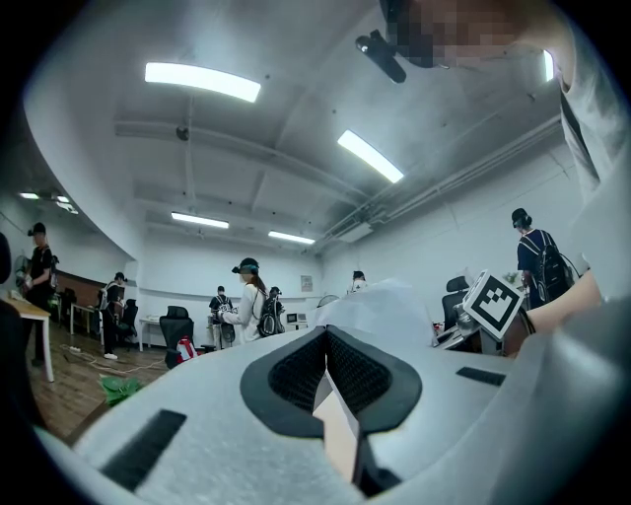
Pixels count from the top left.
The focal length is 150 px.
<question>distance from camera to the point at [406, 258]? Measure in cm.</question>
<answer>308.6cm</answer>
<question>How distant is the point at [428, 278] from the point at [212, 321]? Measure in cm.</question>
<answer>459.9cm</answer>
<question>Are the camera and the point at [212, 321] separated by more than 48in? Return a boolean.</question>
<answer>True</answer>
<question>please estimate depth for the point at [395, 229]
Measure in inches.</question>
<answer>133.4in</answer>
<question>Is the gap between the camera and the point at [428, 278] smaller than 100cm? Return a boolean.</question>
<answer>False</answer>
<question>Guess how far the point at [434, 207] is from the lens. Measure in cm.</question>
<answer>264.5cm</answer>
